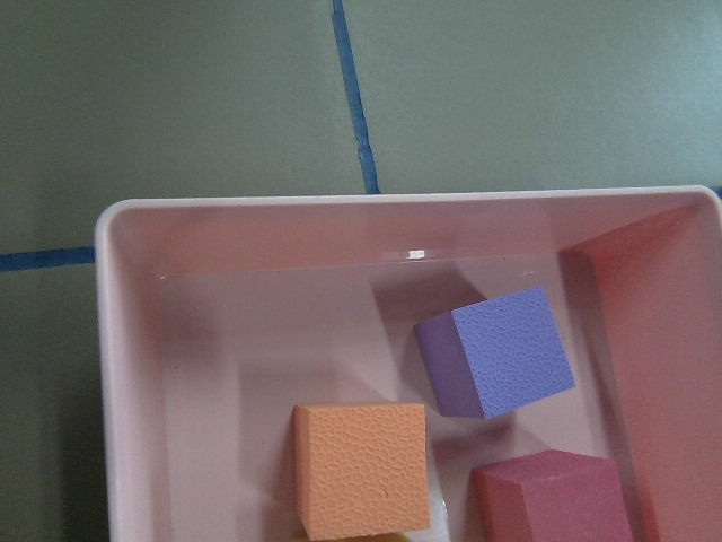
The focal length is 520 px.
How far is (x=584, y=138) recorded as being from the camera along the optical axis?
0.412 metres

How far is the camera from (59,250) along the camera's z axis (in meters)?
0.305

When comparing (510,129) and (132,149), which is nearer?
(132,149)

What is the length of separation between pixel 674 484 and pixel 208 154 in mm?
364

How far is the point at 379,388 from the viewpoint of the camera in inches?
12.98

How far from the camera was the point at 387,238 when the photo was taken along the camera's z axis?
0.304 meters

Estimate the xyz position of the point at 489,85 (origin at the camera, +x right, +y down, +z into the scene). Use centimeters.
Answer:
(9.8, -14.5, 40.2)

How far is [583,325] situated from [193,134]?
0.297 m

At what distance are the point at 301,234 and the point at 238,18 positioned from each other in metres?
0.188

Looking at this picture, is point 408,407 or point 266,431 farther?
point 266,431

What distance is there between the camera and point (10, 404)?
0.283 meters

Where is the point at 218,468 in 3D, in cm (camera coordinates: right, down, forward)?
(-8.1, 11.0, 29.8)

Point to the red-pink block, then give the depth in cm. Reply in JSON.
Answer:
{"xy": [553, 497], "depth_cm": 27.8}

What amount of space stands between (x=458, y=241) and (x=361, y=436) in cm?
13.6

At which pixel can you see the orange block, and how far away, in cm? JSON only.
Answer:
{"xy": [361, 468], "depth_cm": 26.0}

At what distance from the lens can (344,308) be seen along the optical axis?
33.5 centimetres

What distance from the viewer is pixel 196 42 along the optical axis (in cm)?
35.5

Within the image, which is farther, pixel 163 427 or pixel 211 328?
pixel 211 328

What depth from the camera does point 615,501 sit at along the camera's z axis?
0.285m

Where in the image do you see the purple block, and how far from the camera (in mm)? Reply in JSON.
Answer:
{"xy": [496, 351], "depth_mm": 288}
